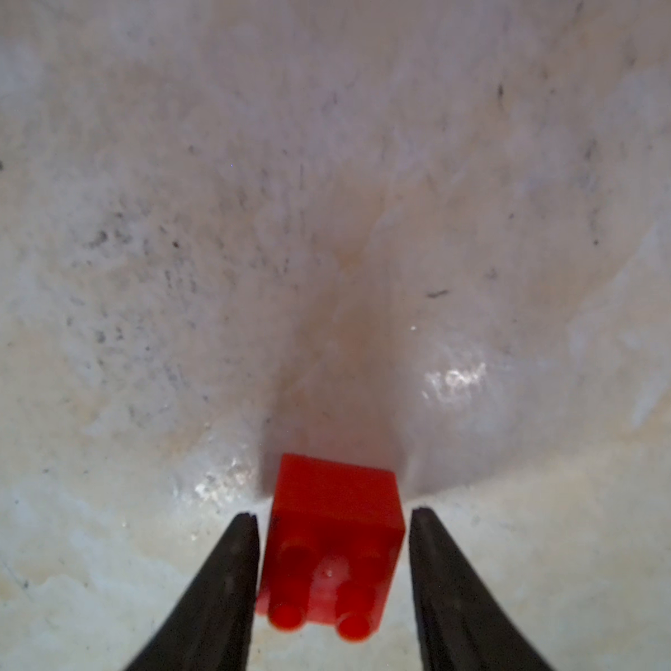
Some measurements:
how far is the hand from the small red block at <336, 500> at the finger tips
0.014 m
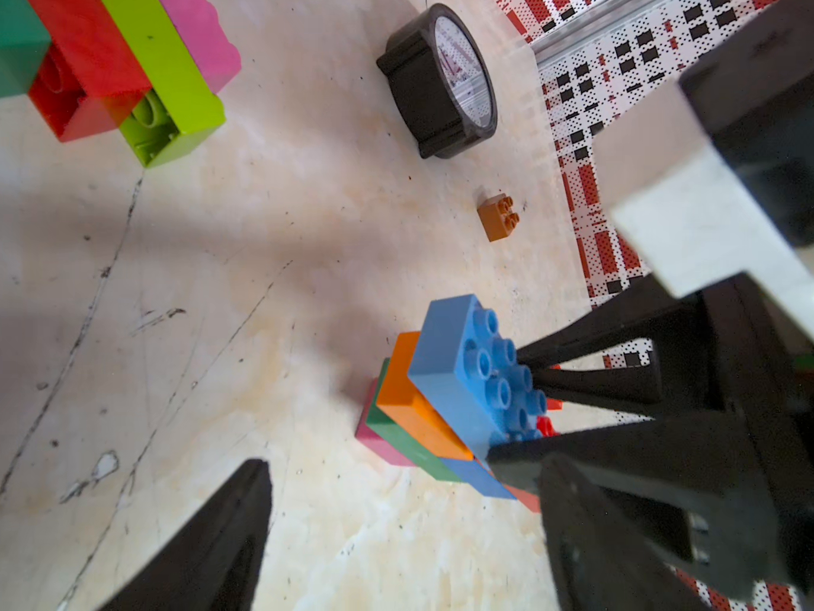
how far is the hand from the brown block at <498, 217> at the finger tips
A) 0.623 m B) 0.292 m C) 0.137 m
B
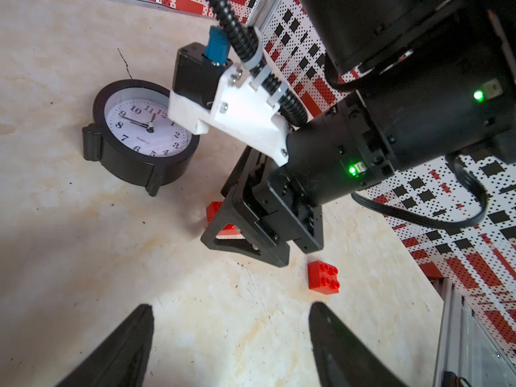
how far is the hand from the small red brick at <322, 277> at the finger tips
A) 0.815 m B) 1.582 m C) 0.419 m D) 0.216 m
D
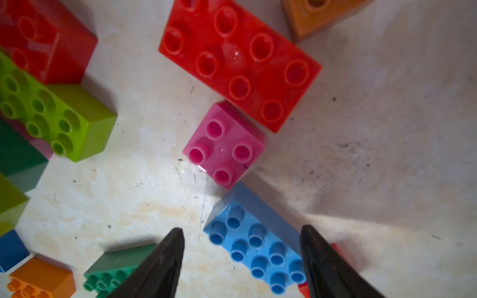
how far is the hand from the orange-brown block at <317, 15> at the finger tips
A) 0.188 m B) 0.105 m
B
